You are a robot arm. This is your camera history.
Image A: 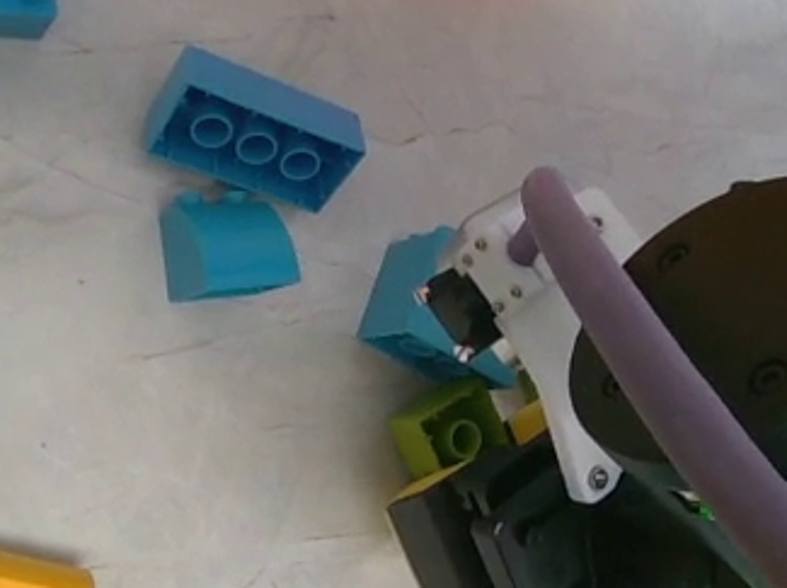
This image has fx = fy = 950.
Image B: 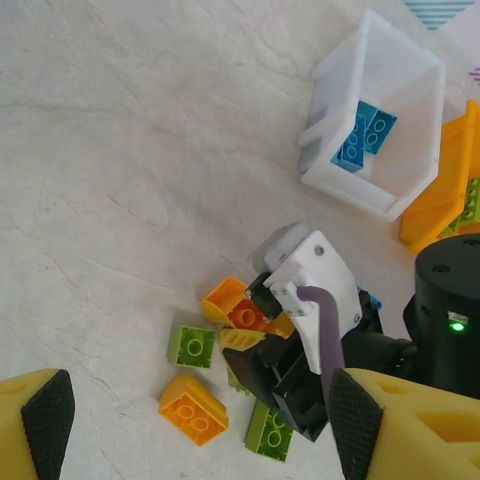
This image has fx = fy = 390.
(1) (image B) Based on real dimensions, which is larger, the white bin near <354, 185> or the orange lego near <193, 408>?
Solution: The white bin
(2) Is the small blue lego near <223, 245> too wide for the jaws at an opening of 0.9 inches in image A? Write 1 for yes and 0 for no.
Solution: 1
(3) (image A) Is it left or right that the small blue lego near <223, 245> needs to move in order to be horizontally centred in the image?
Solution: Right
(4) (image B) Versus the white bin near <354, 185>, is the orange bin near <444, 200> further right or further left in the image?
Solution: Right
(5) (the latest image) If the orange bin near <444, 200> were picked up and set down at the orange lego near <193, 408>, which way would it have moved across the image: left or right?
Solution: Left
